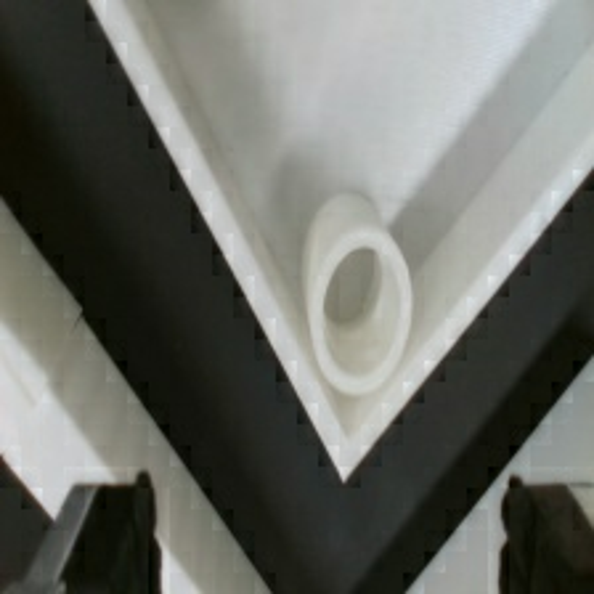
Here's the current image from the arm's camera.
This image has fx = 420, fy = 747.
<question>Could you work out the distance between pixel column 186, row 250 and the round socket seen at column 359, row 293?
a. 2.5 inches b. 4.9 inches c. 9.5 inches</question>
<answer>a</answer>
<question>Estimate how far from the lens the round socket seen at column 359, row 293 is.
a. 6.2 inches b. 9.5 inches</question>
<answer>a</answer>
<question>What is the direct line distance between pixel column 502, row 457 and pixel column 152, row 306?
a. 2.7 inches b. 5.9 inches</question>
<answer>b</answer>
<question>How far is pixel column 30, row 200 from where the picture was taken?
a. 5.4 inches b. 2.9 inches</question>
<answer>a</answer>
